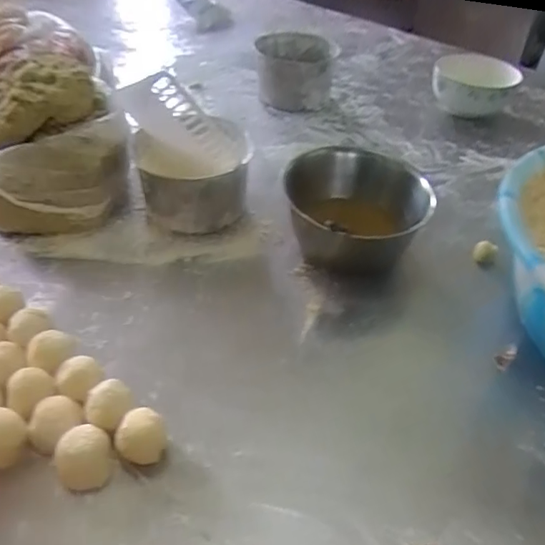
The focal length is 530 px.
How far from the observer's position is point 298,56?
93.3 centimetres

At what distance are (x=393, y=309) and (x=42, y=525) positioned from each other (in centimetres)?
40.1

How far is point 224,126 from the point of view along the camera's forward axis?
694 millimetres

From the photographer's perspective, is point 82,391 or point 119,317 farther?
point 119,317

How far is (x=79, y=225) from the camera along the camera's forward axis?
65.2 centimetres

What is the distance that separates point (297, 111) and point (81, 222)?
1.516 ft

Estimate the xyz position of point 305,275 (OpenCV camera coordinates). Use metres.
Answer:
(0.040, 0.004, 0.630)

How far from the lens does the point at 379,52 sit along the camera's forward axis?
1.168 metres

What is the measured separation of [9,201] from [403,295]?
0.469 metres

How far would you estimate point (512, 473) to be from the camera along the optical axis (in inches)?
18.07

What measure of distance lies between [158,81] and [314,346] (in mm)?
347

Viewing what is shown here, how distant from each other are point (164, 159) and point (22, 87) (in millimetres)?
180

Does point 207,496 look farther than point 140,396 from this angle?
No

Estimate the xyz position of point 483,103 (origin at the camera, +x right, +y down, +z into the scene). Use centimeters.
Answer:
(36.9, -29.5, 92.7)

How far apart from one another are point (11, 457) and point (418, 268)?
0.468 meters

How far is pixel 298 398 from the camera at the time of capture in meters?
0.511

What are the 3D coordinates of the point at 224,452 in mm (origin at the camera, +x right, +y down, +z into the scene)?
(-42, 157, 463)

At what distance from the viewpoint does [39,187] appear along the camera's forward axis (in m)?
0.623

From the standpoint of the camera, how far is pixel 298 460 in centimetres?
46.4

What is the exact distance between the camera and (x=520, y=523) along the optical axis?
0.426m

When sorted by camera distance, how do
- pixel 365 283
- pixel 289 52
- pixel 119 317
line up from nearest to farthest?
pixel 119 317 → pixel 365 283 → pixel 289 52

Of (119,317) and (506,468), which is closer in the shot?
(506,468)

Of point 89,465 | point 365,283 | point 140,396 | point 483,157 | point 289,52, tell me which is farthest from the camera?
point 289,52
